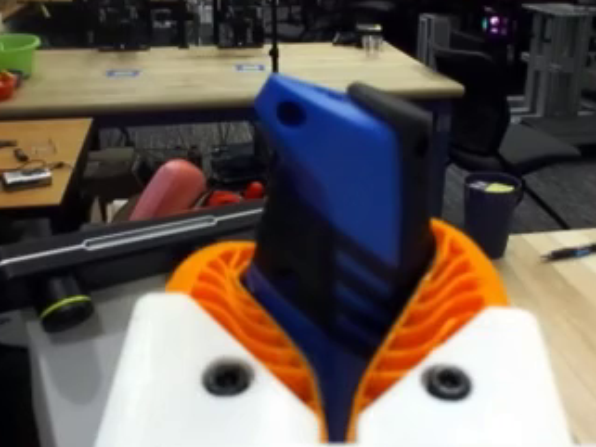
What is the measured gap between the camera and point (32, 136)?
176.8 centimetres

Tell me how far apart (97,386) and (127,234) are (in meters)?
0.061

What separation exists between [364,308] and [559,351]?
626mm

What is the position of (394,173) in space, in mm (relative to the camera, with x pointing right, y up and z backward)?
(20, 10, -138)

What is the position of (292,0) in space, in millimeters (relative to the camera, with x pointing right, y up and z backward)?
(-41, 1671, -5014)

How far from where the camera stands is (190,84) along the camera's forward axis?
235.1 cm

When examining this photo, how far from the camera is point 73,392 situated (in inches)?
10.12

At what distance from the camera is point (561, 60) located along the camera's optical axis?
147.67 inches

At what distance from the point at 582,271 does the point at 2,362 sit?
73.5 centimetres

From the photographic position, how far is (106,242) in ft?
0.903

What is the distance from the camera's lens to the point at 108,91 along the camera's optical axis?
226.7 cm

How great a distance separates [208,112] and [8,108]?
60.1 cm

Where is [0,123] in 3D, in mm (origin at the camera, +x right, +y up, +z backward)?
(-806, 274, -1863)

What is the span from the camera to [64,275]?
10.31 inches

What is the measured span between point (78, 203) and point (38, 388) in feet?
4.442

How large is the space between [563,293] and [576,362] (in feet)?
0.454

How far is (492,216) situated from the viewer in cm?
88.4

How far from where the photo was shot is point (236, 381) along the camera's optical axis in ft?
0.393
